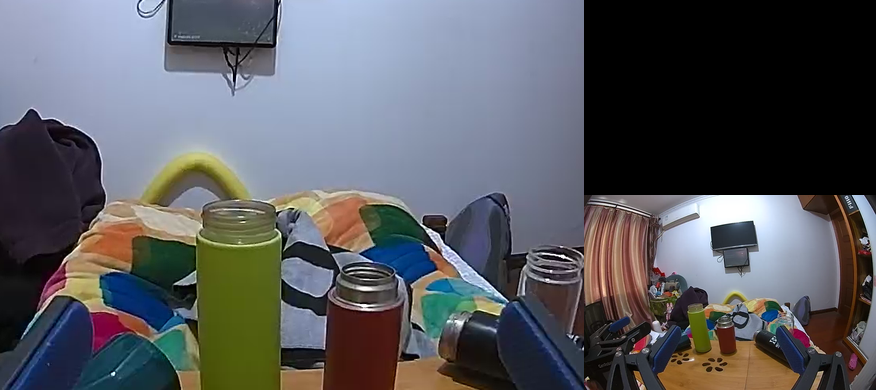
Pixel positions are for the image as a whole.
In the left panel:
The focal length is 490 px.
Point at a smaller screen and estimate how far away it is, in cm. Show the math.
Location: (223, 7)
Opposite edges: (169, 5), (277, 9)
Size in the image = √((277 − 169)² + (9 − 5)²) = 108 px
True size ≈ 39.5 cm
Distance from the camera = focal length × true size ÷ size in the image = 490 × 39.5 ÷ 108 = 179.2 cm
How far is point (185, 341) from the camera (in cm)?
63.2
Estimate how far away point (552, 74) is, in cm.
206.8
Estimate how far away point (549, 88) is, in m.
2.077
